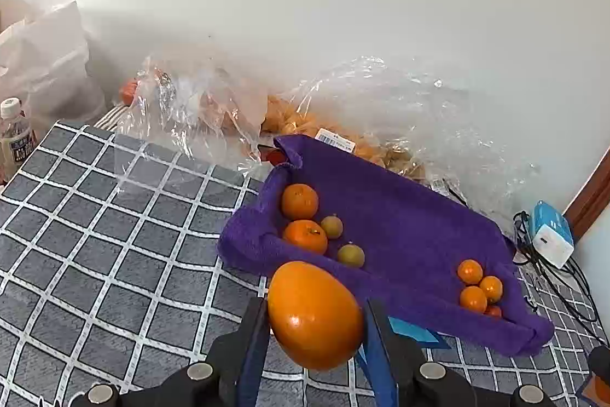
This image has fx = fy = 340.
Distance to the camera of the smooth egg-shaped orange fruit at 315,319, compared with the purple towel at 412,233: closer.
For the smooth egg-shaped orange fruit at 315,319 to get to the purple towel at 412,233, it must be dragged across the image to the right.
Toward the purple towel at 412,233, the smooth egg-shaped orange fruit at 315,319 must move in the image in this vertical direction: up.
